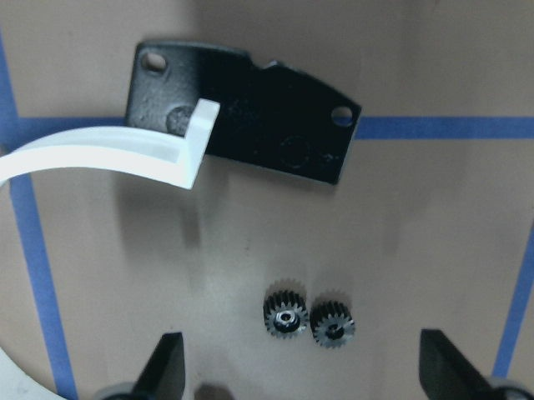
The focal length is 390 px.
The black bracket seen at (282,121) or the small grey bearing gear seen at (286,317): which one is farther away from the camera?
The small grey bearing gear lies farther out.
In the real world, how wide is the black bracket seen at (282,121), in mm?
Something like 38 millimetres.
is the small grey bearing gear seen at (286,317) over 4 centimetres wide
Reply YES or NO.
NO
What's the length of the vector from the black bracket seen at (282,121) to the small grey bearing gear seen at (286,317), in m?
Straight line: 0.098 metres.
